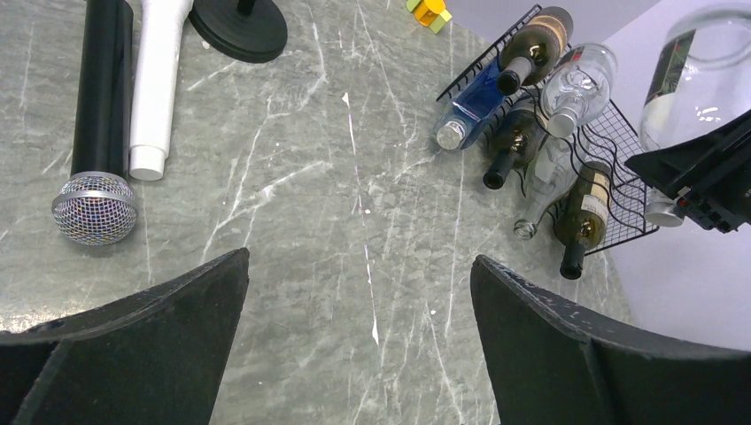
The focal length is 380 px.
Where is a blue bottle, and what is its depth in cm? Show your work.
Location: (470, 108)
Edges: (458, 94), (489, 116)
Span in the image = √((489 − 458)² + (116 − 94)²) = 38 px
Actual span ≈ 5.7 cm
Distance = focal length × actual span ÷ span in the image = 380 × 5.7 ÷ 38 = 57.0 cm
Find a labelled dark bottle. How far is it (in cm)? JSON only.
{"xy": [583, 221], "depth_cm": 61.4}
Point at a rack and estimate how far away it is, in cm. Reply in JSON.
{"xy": [608, 133], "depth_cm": 82.4}
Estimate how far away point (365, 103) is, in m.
0.530
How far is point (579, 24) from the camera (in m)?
0.823
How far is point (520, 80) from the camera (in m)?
0.454
